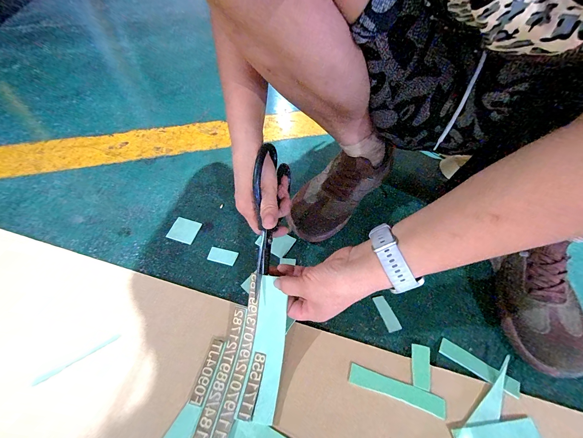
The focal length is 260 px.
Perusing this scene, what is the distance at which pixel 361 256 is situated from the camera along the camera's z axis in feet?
0.860

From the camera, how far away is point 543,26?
0.159 meters

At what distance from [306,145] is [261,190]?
0.326 m

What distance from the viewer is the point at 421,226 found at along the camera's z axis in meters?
0.237

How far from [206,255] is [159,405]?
19.6 centimetres

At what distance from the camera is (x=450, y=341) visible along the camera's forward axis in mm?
343

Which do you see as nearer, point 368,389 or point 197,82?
point 368,389

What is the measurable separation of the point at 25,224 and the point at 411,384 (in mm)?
635

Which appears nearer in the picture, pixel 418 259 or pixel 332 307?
pixel 418 259

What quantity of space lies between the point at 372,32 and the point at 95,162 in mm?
583

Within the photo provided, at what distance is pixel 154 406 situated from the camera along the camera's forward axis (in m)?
0.294

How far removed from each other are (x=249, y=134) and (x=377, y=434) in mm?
363

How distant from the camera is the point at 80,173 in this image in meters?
0.523

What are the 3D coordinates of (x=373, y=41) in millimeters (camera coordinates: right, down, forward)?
(68, -147, 217)

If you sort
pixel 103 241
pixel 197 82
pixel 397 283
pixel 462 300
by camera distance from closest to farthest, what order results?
pixel 397 283 → pixel 462 300 → pixel 103 241 → pixel 197 82

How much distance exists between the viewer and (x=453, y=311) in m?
0.355

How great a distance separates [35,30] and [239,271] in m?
1.420

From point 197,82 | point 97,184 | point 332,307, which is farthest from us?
point 197,82

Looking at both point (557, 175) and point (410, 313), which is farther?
point (410, 313)

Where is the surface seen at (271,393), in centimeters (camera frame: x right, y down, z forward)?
(-2.2, 19.7, 29.6)

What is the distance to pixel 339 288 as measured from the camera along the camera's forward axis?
25.5 centimetres

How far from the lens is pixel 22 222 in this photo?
17.52 inches

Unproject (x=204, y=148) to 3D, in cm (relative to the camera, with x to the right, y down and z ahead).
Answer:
(-19.2, -15.5, 57.9)
